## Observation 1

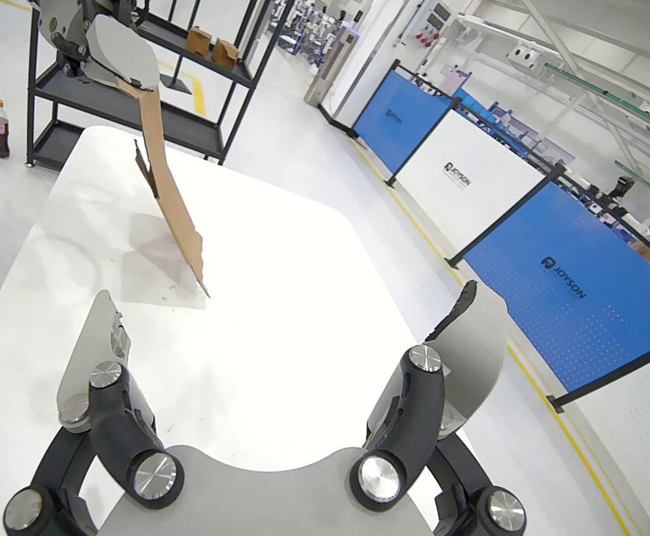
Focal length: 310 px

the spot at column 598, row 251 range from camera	2.48 metres.
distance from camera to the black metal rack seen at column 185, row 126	1.34 metres.
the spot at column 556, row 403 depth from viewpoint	2.38 metres.
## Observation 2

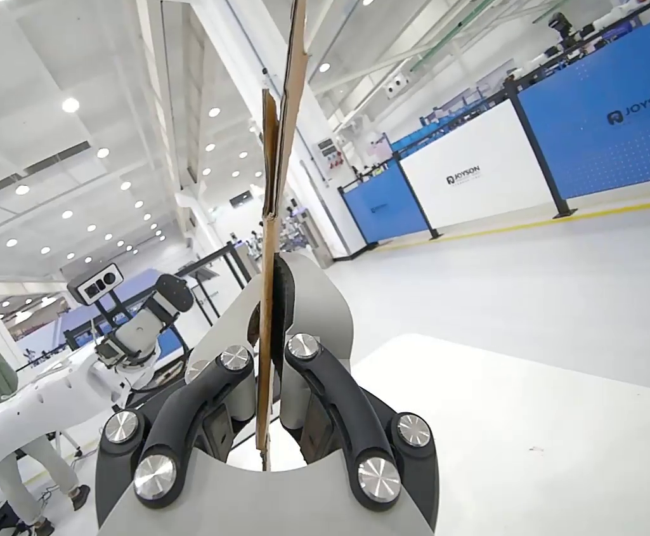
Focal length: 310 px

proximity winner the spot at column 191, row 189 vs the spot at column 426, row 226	The spot at column 426, row 226.
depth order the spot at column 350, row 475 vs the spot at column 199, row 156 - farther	The spot at column 199, row 156.
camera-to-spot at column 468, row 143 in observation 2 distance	3.26 metres.
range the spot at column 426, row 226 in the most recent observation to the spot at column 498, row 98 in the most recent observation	1.66 metres.
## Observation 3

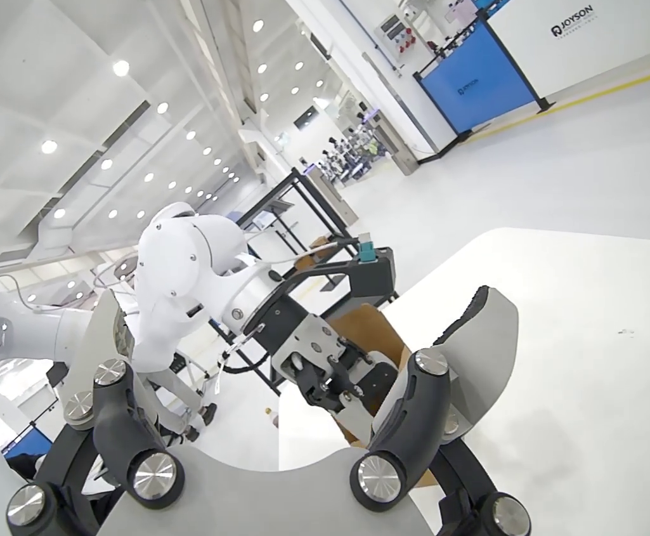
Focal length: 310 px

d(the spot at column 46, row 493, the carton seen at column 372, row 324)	0.32 metres.
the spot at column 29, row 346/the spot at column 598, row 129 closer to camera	The spot at column 29, row 346.
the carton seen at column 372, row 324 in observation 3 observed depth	0.36 metres.
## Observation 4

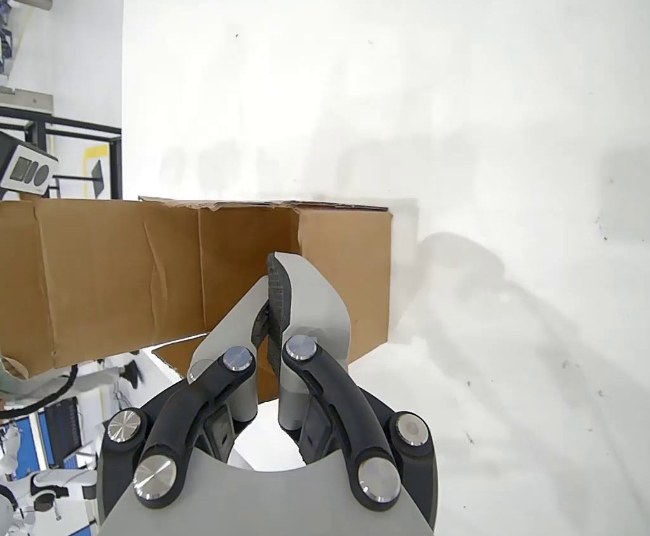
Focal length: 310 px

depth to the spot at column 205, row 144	0.30 metres.
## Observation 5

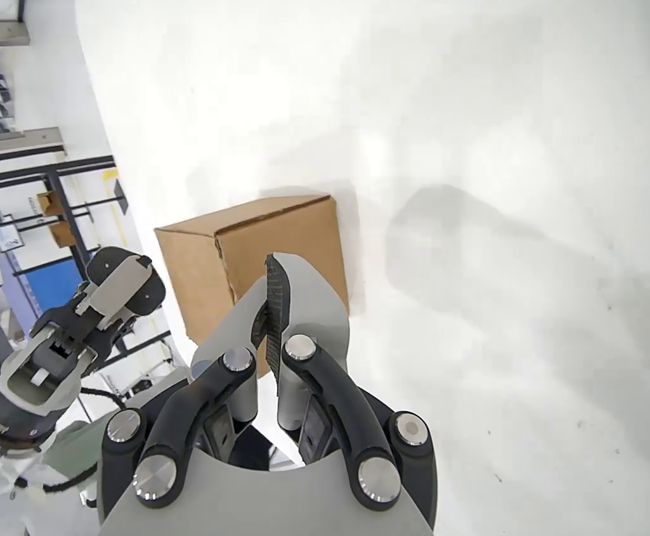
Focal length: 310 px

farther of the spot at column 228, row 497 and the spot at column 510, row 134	The spot at column 510, row 134.
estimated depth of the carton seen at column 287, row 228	0.16 metres.
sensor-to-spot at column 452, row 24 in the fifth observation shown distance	0.12 metres.
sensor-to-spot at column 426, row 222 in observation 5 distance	0.15 metres.
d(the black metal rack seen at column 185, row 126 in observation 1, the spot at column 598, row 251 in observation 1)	3.00 metres.
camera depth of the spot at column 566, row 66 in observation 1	4.42 metres.
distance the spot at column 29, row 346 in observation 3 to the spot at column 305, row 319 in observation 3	0.46 metres.
